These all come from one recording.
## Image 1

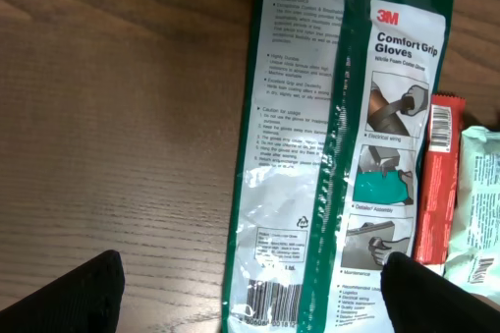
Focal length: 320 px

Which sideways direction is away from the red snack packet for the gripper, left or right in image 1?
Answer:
left
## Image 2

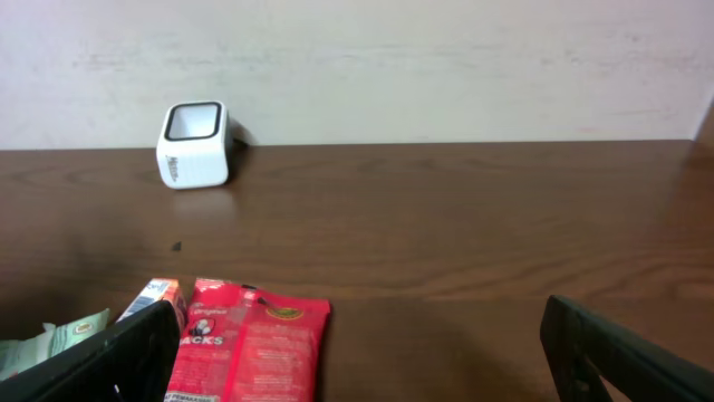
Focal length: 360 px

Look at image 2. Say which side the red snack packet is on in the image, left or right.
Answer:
left
